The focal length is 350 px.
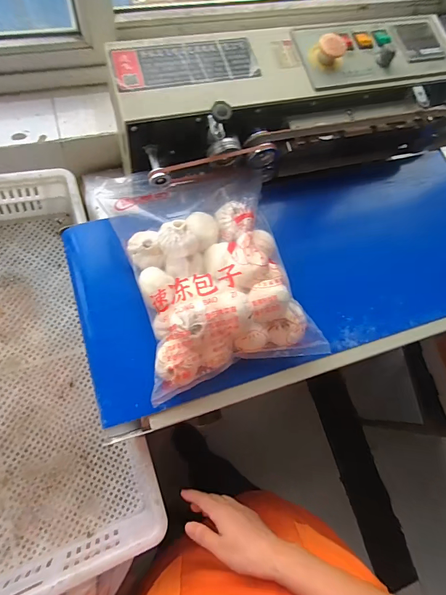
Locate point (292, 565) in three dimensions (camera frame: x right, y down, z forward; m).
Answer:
(0.075, 0.293, 0.401)

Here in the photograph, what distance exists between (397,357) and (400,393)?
0.419ft

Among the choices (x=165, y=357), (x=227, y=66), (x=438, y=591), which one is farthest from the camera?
(x=438, y=591)

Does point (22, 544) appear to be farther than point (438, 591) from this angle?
No

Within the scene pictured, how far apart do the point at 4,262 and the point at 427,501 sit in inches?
60.10

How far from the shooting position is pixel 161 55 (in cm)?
44.8

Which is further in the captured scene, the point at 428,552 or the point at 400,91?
the point at 428,552

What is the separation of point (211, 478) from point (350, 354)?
849mm

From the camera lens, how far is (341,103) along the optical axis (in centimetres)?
50.6

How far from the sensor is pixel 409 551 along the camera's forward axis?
1.28 metres

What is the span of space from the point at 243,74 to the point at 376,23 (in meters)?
0.24

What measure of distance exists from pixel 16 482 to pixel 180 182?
1.648 feet

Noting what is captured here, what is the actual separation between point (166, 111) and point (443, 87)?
0.44 m

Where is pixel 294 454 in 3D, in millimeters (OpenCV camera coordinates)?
(239, 527, 1227)

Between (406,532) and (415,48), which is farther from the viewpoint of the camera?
(406,532)

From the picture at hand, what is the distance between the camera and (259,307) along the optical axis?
16.20 inches

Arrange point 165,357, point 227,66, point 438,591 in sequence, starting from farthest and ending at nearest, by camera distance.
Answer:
1. point 438,591
2. point 227,66
3. point 165,357

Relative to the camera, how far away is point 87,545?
1.601 feet

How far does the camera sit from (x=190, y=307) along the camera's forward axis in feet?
1.29

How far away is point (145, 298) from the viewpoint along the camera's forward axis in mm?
438

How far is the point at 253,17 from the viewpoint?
662 mm

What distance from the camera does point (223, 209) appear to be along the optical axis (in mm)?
489

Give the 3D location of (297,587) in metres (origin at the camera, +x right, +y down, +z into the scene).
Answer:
(0.078, 0.308, 0.392)
